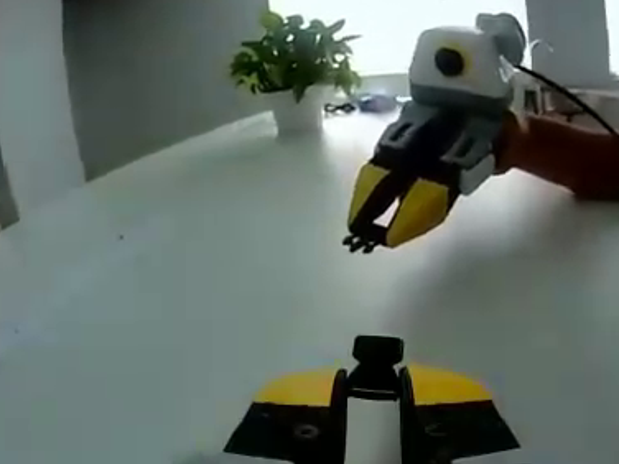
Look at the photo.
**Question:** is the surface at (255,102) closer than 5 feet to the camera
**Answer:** No.

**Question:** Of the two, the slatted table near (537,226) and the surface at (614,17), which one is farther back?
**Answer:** I can't spot any slatted table.

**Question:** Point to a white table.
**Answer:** (150,320)

